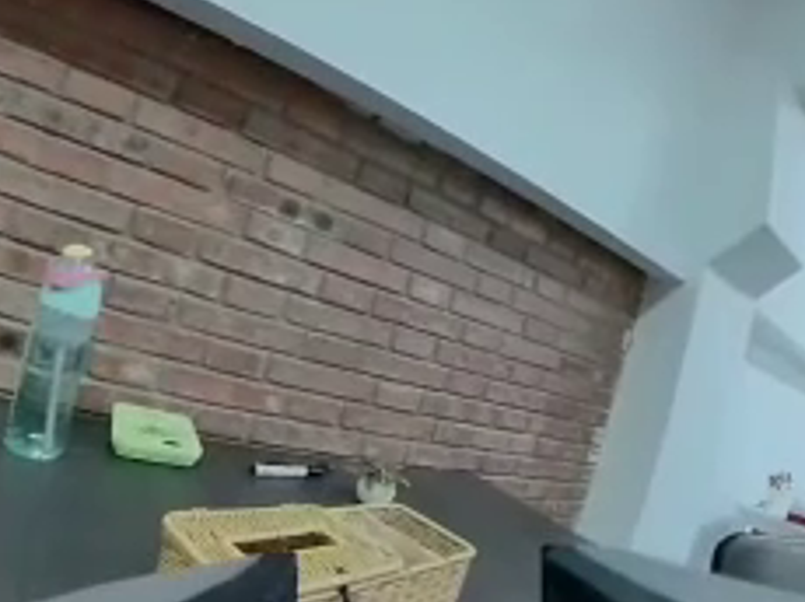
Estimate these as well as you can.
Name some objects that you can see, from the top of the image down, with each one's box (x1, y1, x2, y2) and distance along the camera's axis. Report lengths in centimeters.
- clear water bottle: [4, 245, 102, 462], 57.0 cm
- green case: [112, 402, 203, 466], 71.4 cm

